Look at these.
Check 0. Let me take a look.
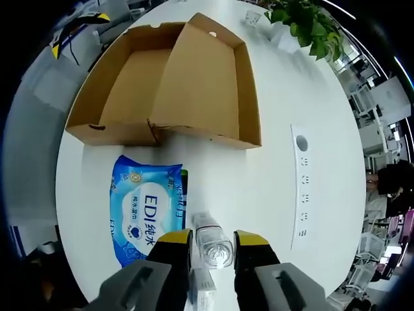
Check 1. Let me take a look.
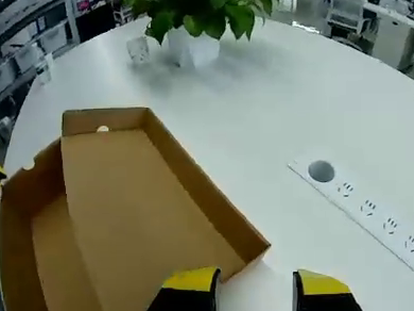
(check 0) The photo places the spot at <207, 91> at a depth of 0.194m.
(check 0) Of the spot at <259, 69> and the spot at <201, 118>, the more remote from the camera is the spot at <259, 69>.
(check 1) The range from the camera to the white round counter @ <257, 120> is 0.392m.
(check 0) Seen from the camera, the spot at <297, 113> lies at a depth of 0.289m.
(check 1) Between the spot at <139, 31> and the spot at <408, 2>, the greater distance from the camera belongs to the spot at <408, 2>.
